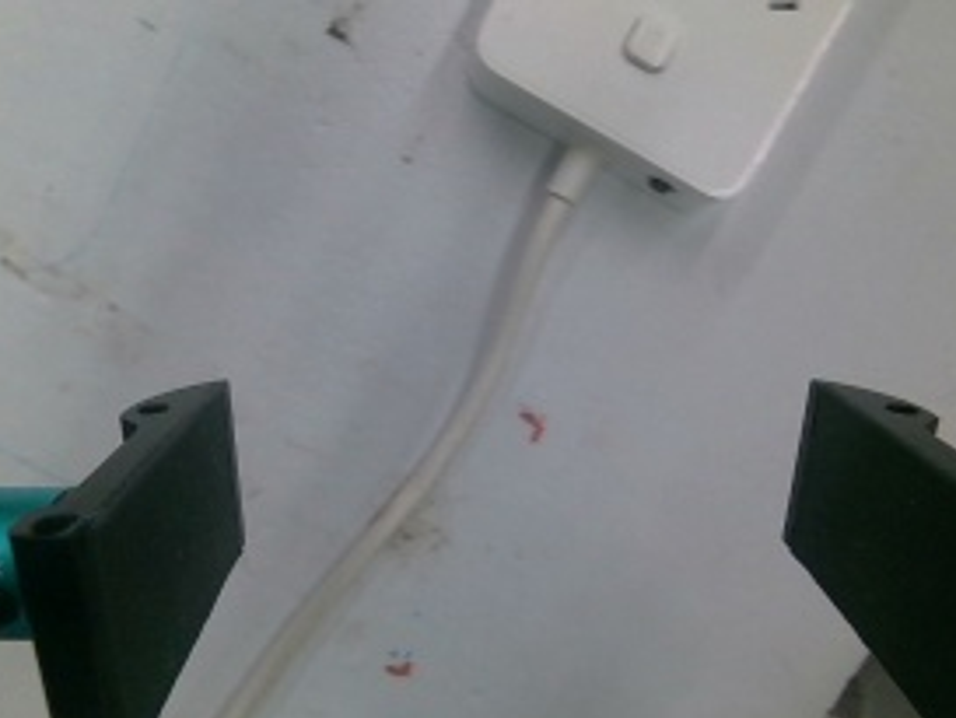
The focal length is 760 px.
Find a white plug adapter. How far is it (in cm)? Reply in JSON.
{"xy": [663, 82], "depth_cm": 20.6}
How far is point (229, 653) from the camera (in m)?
0.260
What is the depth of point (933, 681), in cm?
8.0
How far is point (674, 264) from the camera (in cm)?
24.2
